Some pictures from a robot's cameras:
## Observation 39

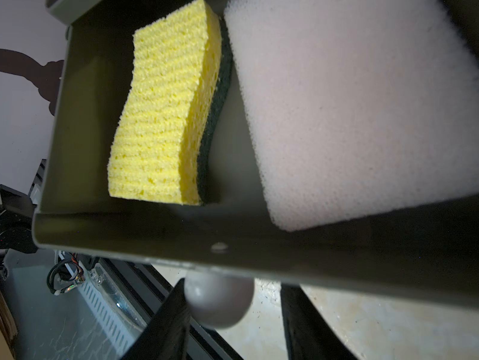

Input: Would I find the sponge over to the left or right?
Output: left
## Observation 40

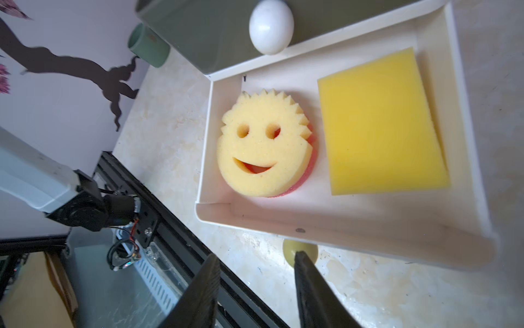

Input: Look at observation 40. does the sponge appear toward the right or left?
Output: right
